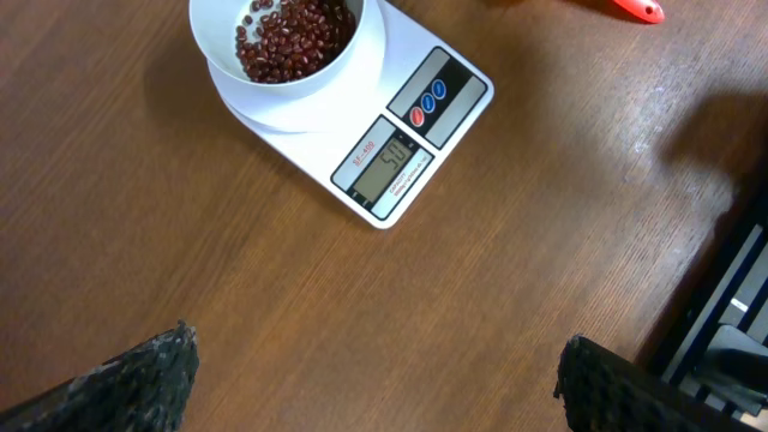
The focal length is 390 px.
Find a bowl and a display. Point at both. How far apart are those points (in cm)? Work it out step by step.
Bowl: at (214, 30), depth ≈ 28.0 cm
Display: at (385, 167), depth ≈ 31.2 cm
Gap in the image plane ≈ 15.7 cm
Depth gap = 31.2 - 28.0 = 3.2 cm
Distance = sqrt(gap in the image plane^2 + depth gap^2) = sqrt(15.7^2 + 3.2^2) = 16.0 cm
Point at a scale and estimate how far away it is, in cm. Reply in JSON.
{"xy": [369, 133], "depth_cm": 31.2}
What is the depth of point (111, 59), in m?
0.357
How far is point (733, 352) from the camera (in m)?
0.276
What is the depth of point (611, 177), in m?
0.321
